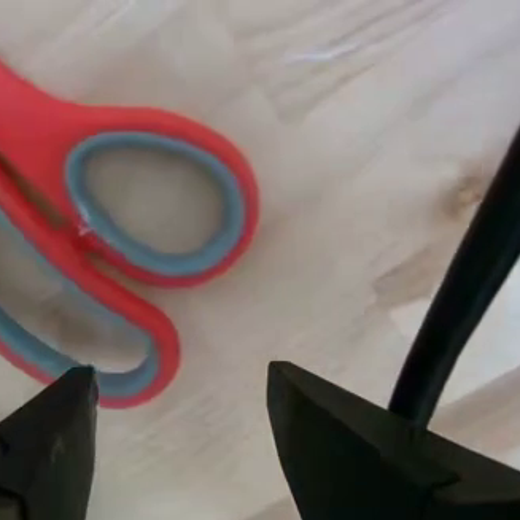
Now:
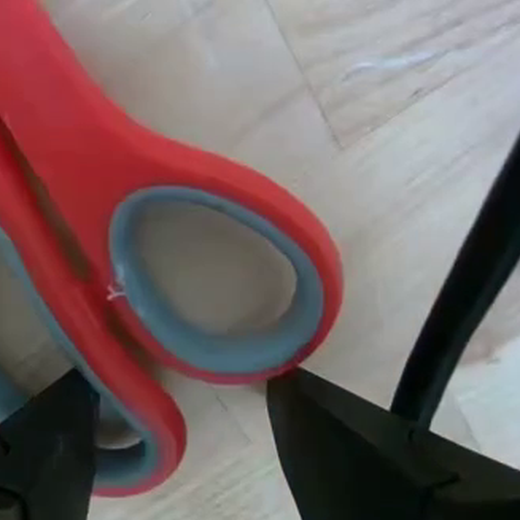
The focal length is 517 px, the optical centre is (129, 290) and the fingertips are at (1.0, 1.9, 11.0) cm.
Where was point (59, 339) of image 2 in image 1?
[60, 279]
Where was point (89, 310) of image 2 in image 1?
[74, 251]
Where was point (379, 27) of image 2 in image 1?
[310, 28]
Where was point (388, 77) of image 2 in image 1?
[320, 66]
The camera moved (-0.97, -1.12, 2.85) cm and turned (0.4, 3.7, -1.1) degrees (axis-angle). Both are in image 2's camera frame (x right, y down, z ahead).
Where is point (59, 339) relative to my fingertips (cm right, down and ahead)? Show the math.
Match in image 1: (60, 279)
Lens distortion: small
Corrected for the turn = (60, 279) rotated by (-0.4, -3.7, 1.1) degrees = (26, 281)
Disparity in y = 281 - 339 = -58 px
Pixels from centre = 281 - 290 = -9 px
Depth = (focal length * move down - pixels from centre * move ahead) / disparity = (517 * (-1.12) - (-9) * 2.85) / (-58) = (-579.04 - (-25.65)) / (-58) = -553.39 / (-58) = 9.5 cm
Right of the camera = (x - centre x) * depth / focal length = (59 - 129) * 9.5 / 517 = -1.3 cm
Down from the camera = (y - centre y) * depth / focal length = (339 - 290) * 9.5 / 517 = 0.9 cm
Offset = (right, down, depth) - fingertips = (-1.3, 0.9, 9.5) - (1.0, 1.9, 11.0) = (-2.3, -1.0, -1.5) cm
Between the fingers? maybe
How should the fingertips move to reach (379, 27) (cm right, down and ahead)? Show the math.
Match in image 1: (310, 28)
Lens distortion: small
Corrected for the turn = (310, 28) rotated by (-0.4, -3.7, 1.1) degrees = (278, 41)
Disparity in x = 278 - 379 = -101 px
Pixels from centre = 278 - 129 = 149 px
Depth = (focal length * move right - pixels from centre * move ahead) / disparity = (517 * (-0.97) - 149 * 2.85) / (-101) = (-501.49 - 424.65) / (-101) = -926.14 / (-101) = 9.2 cm
Right of the camera = (x - centre x) * depth / focal length = (379 - 129) * 9.2 / 517 = 4.4 cm
Down from the camera = (y - centre y) * depth / focal length = (27 - 290) * 9.2 / 517 = -4.7 cm
Offset = (right, down, depth) - fingertips = (4.4, -4.7, 9.2) - (1.0, 1.9, 11.0) = (3.4, -6.6, -1.8) cm
Between the fingers? no
